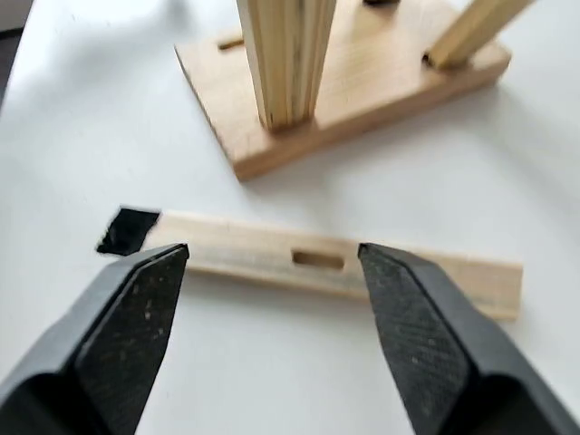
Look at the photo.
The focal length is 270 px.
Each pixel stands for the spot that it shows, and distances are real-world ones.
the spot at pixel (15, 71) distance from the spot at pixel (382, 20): 34cm.
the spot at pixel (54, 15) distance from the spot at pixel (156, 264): 38cm.
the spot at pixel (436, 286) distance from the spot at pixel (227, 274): 11cm.
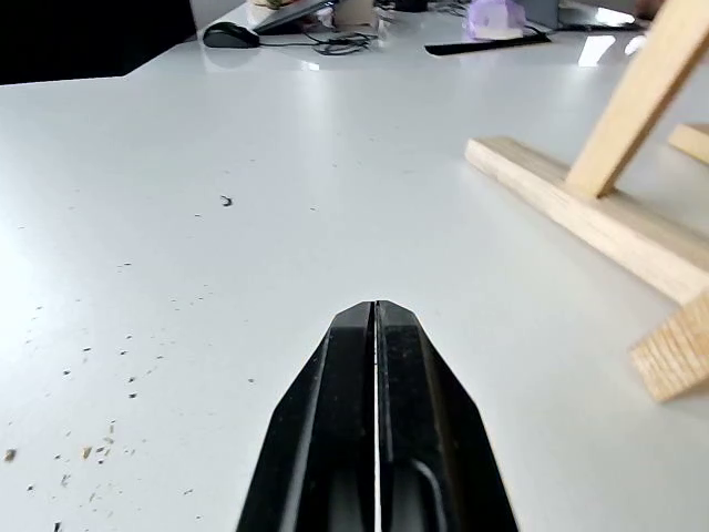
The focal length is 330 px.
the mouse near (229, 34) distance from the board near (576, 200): 68cm.
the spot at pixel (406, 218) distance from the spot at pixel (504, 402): 14cm.
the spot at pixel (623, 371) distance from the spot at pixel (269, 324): 16cm.
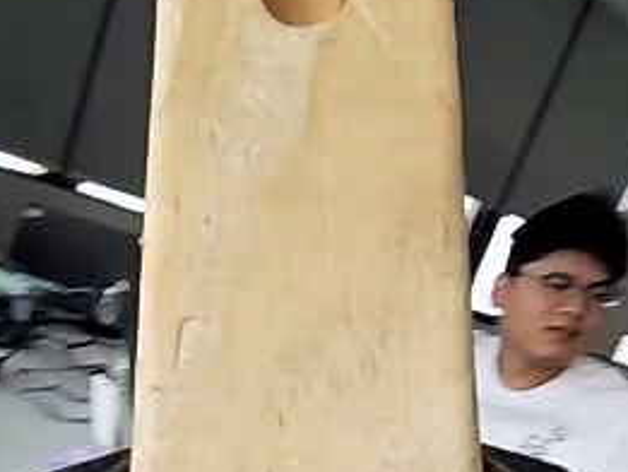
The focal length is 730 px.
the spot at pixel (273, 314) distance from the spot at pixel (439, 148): 3cm.
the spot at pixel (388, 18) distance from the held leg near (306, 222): 3cm.
